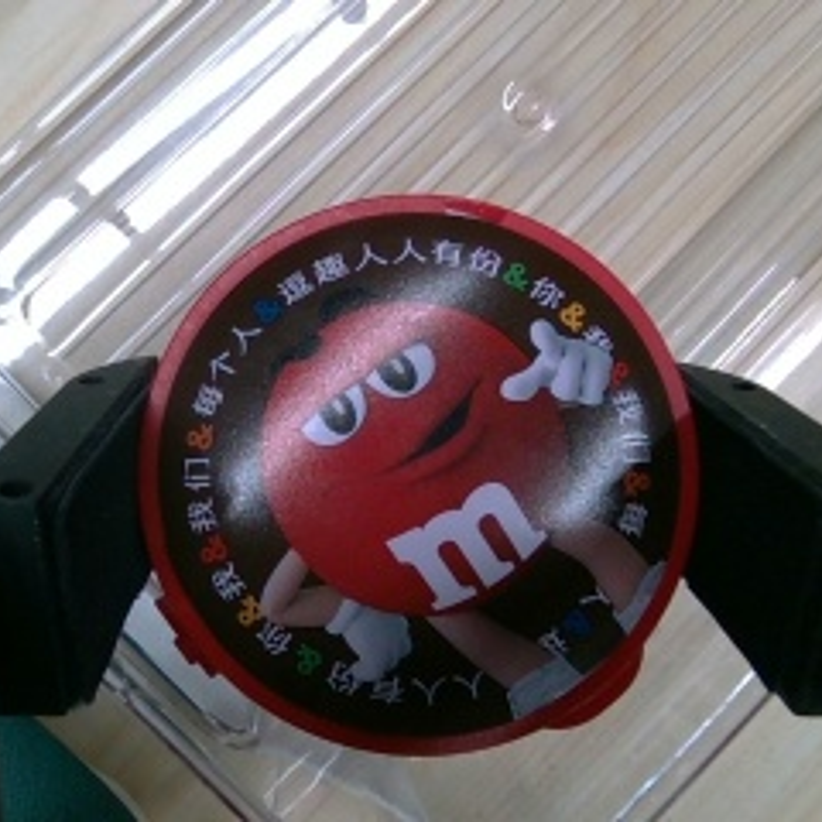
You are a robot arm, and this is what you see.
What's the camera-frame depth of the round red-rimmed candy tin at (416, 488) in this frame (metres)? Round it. 0.09 m
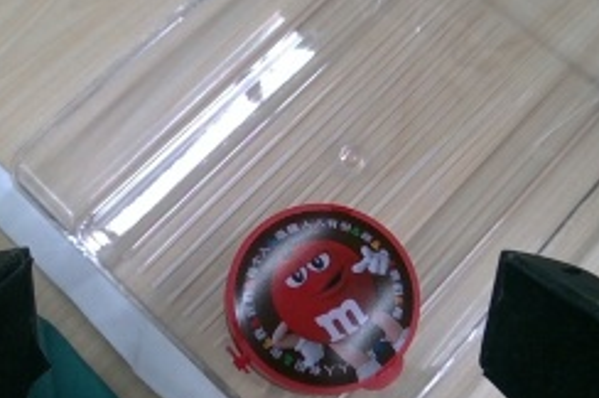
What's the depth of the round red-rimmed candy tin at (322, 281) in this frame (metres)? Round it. 0.18 m
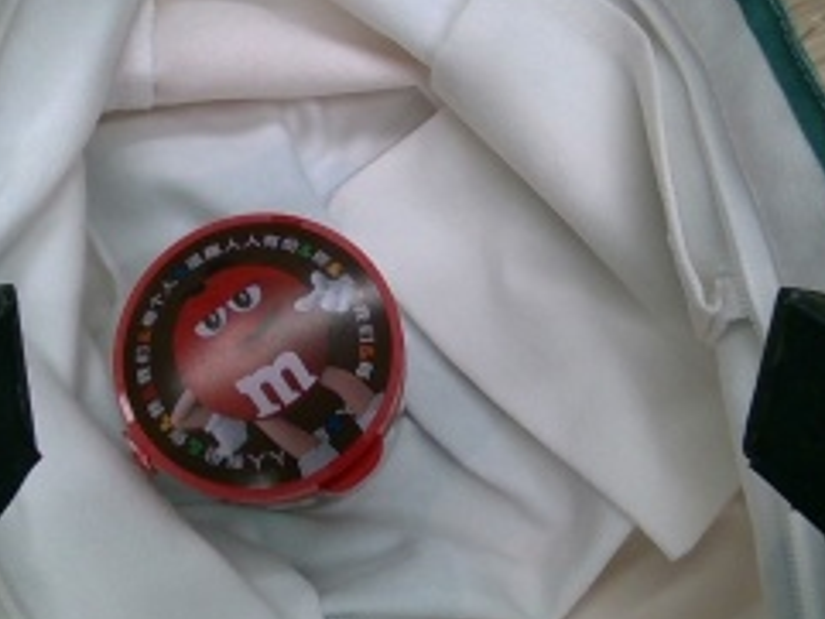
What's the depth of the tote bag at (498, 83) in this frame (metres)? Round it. 0.22 m
